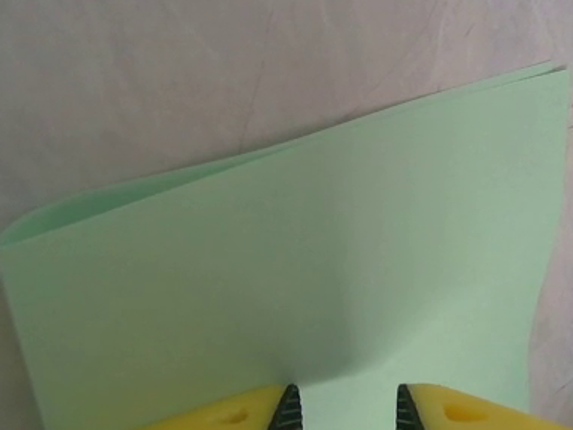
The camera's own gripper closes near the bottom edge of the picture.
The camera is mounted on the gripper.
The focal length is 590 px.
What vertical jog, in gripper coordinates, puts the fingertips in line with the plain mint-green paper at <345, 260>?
up 2.3 centimeters
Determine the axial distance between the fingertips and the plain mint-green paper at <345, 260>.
0.8 centimeters
